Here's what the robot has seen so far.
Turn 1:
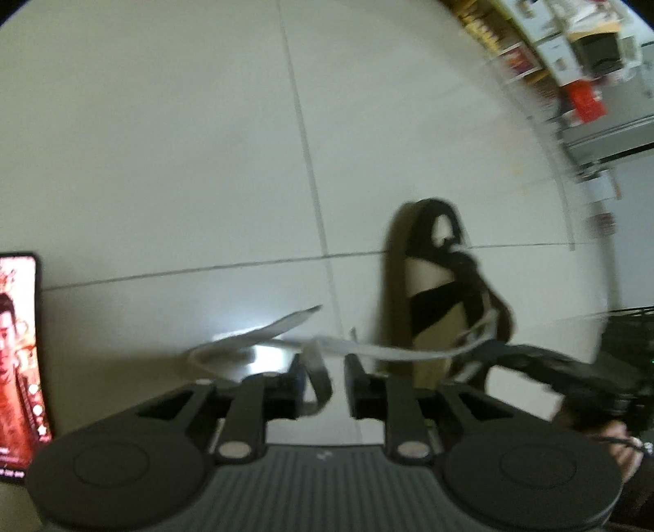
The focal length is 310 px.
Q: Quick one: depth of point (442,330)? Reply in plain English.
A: Somewhere near 24.6 cm.
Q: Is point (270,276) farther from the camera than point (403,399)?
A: yes
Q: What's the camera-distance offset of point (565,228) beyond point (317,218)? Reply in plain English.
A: About 60.2 cm further away.
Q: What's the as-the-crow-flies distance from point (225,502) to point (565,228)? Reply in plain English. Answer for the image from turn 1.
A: ~124.4 cm
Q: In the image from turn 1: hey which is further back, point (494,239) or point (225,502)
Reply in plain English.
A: Point (494,239) is further away.
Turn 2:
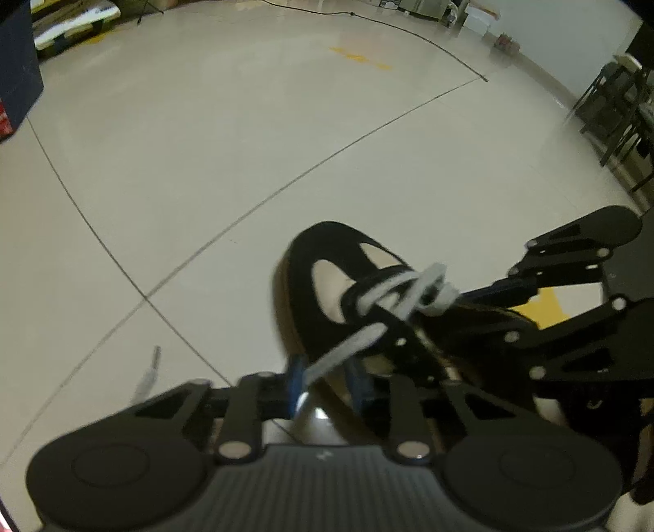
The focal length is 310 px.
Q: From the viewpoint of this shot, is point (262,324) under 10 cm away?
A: no
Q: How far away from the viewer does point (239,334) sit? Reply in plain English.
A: Looks like 21.3 cm.
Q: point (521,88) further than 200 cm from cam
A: no
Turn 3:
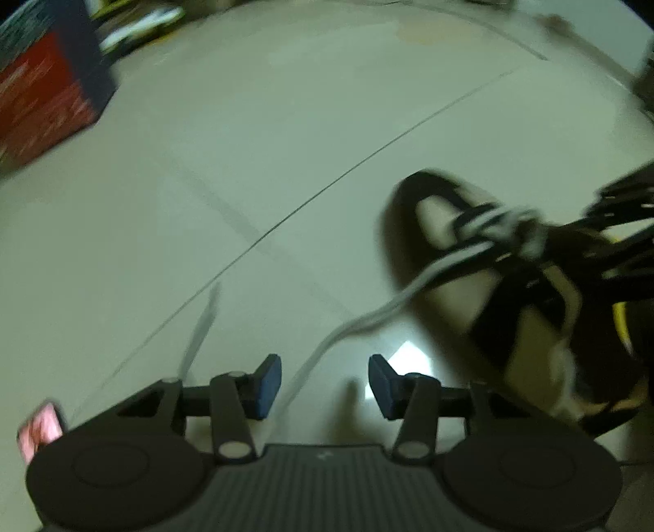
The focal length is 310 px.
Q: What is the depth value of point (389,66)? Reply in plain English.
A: 43.1 cm, roughly.
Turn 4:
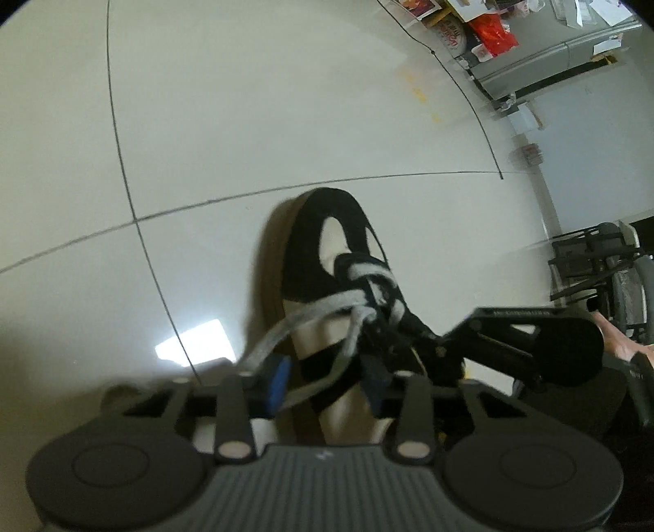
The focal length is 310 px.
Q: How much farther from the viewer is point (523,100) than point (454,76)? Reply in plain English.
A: Point (523,100) is 134.5 cm farther back.
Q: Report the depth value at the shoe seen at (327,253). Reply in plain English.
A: That's 20.4 cm.
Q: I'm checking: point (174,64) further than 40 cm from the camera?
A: no
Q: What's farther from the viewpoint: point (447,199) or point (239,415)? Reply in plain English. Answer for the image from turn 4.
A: Point (447,199), it's more distant.
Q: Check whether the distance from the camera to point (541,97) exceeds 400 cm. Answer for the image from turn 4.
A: no
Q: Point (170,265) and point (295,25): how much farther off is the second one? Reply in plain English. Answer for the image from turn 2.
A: Looks like 40.0 cm.
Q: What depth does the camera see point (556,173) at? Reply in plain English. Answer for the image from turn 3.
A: Depth: 31.6 cm.
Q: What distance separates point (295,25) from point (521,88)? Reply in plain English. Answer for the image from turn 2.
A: About 114.2 cm apart.
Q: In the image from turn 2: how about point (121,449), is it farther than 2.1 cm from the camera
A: yes
